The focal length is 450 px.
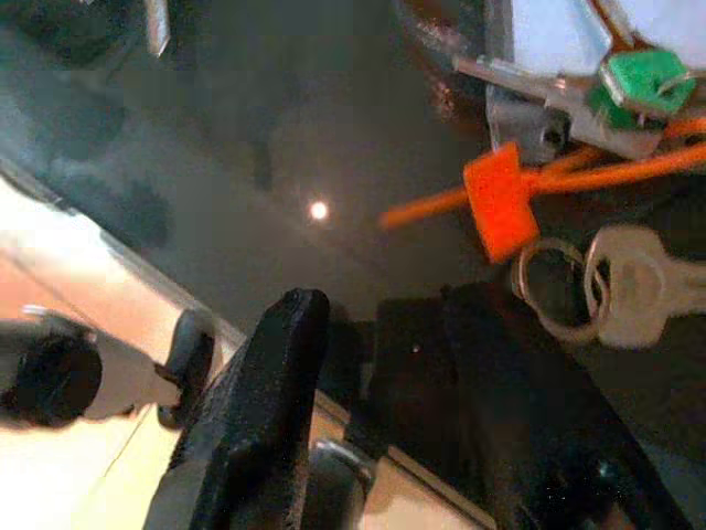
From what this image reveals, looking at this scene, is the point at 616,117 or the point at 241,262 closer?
the point at 616,117

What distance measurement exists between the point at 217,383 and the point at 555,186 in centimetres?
8.6

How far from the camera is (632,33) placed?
10.6cm

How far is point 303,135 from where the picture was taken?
136 millimetres

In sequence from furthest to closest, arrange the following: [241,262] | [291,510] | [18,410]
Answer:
[18,410] → [241,262] → [291,510]

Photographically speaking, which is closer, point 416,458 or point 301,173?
point 416,458

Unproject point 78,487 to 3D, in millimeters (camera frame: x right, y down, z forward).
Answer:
(-410, 340, 668)

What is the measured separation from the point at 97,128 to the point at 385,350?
122mm

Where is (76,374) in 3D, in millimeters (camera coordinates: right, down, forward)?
(-237, 98, 381)

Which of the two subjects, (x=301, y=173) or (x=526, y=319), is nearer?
(x=526, y=319)

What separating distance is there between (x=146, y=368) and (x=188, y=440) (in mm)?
502

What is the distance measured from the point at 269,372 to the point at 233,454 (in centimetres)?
1.4

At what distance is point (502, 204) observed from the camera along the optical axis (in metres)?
0.105

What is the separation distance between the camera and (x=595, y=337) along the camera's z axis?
0.109m

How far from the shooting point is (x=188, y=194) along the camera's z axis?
134 mm

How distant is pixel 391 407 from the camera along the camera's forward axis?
0.353 feet

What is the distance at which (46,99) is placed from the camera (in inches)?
5.87

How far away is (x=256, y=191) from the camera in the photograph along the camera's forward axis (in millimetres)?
131

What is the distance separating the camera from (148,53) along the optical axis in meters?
0.147

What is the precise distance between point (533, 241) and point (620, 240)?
2.0 cm

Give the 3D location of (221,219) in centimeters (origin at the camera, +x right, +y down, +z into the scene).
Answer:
(-3.8, -1.2, 12.9)

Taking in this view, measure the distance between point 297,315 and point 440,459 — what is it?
52 mm

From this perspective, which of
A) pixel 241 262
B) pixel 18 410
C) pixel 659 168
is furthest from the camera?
pixel 18 410
